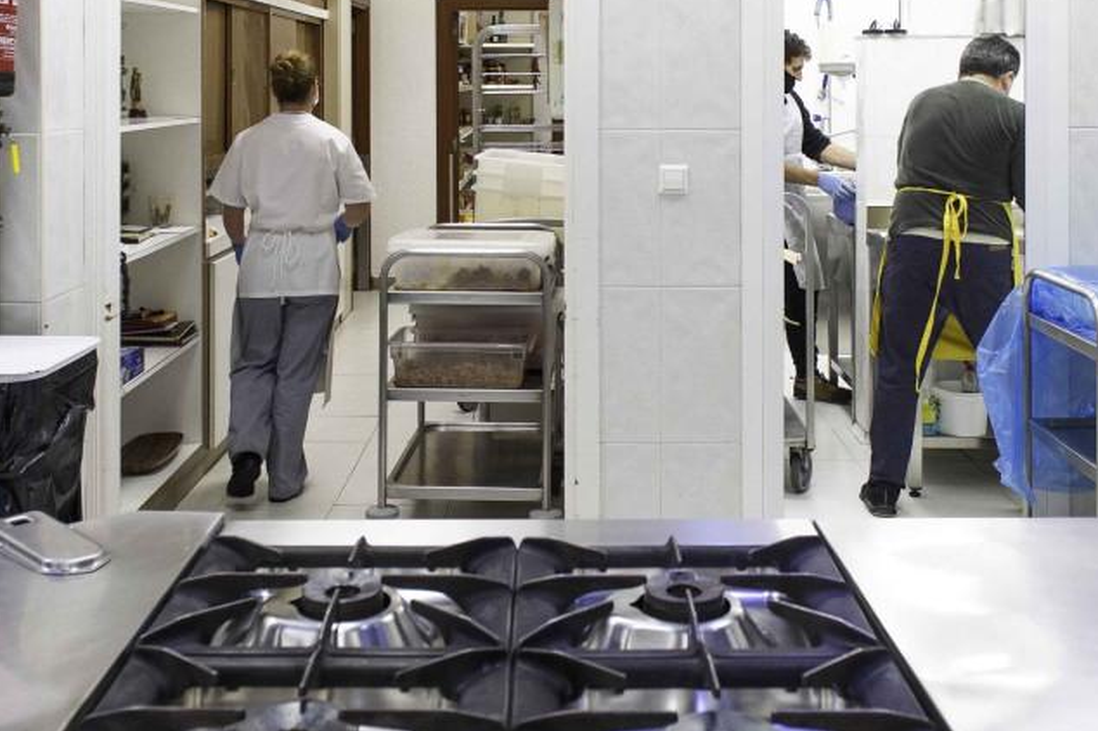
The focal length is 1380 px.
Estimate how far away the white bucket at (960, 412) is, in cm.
494.1
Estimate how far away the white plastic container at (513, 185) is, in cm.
536.7
